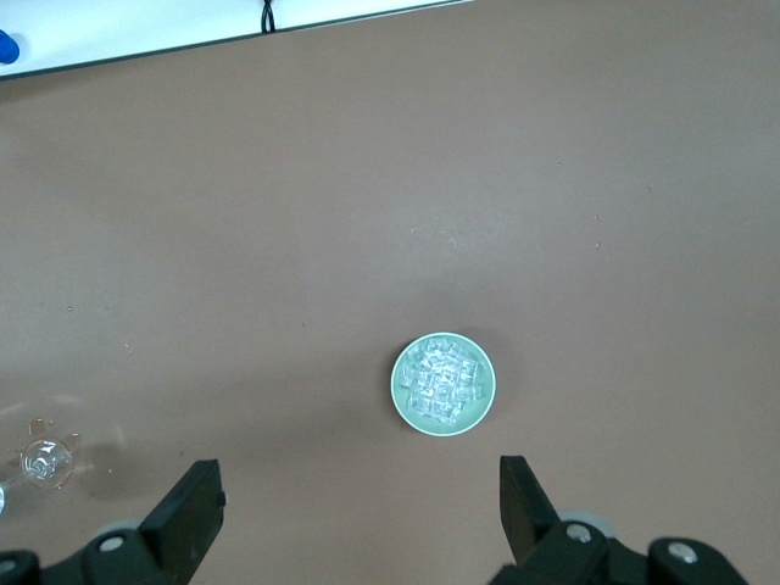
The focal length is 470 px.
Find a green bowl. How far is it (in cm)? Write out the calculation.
Location: (475, 411)
Edge pixels: (390, 384), (495, 384)
Size in the image = 495 - 390 = 105 px
Actual size: about 13.5 cm
Distance = focal length * actual size / size in the image = 470 * 13.5 / 105 = 60.4 cm
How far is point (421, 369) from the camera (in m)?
0.613
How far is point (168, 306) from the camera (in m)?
0.655
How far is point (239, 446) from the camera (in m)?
0.661
